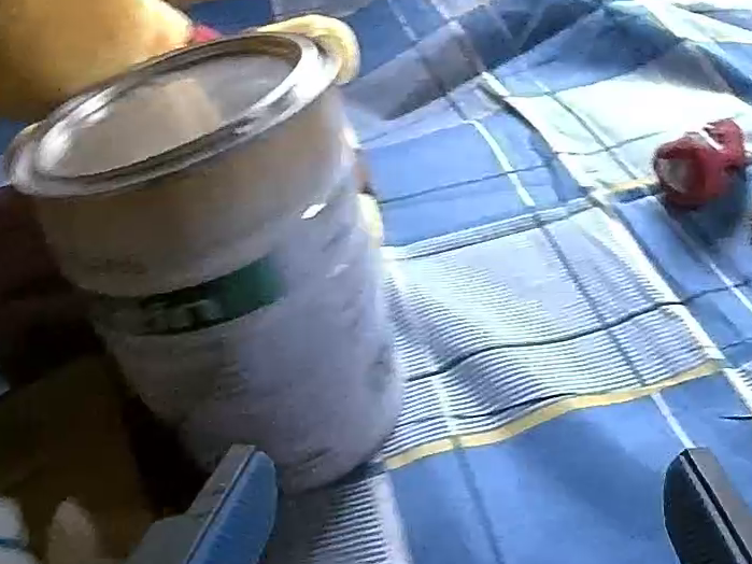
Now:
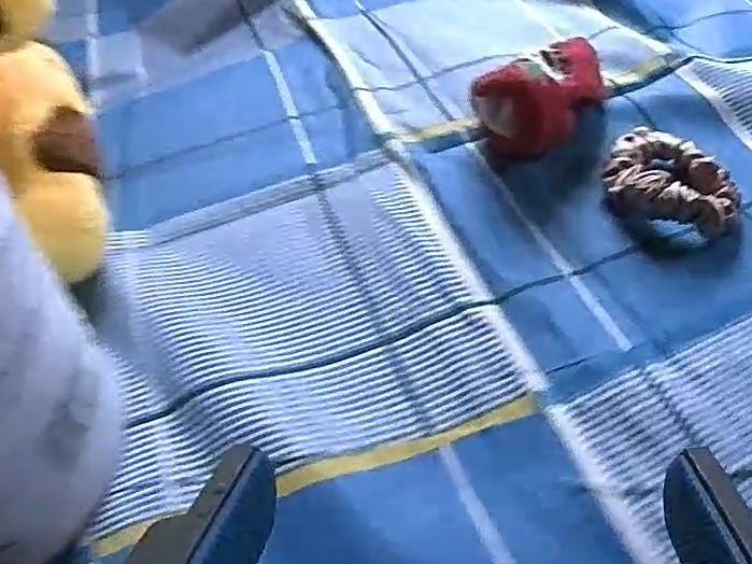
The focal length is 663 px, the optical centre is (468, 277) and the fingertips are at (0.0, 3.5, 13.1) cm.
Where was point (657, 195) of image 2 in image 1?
out of view
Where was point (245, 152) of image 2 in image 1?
[473, 195]
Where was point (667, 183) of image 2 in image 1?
out of view
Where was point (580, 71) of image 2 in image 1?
[731, 143]
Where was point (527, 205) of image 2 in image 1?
[697, 240]
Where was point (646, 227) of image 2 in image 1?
out of view
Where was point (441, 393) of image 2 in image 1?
[649, 360]
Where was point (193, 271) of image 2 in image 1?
[449, 277]
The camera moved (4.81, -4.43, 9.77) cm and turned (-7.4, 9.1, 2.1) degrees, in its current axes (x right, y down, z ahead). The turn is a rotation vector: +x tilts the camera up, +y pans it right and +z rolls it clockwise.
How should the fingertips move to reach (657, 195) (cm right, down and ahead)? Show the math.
Same point in image 1: out of view, so can't triangulate
Depth by eye ≈ 26.5 cm
Right of the camera ≈ 7.9 cm
Down from the camera ≈ -3.4 cm
From the fingertips = (right, down, depth) − fingertips = (7.9, -3.4, 26.5) − (0.0, 3.5, 13.1) = (7.9, -6.9, 13.4) cm
If I closed now, would that point be between the fingertips? no
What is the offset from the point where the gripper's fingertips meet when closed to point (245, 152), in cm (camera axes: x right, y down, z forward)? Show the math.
Same point in image 1: (473, 195)
Lens distortion: too large to triangulate
Depth by eye ≈ 32.1 cm
Right of the camera ≈ -11.4 cm
Down from the camera ≈ -6.4 cm
From the fingertips = (right, down, depth) − fingertips = (-11.4, -6.4, 32.1) − (0.0, 3.5, 13.1) = (-11.4, -9.9, 19.0) cm
If I closed now, would that point be between the fingertips? no
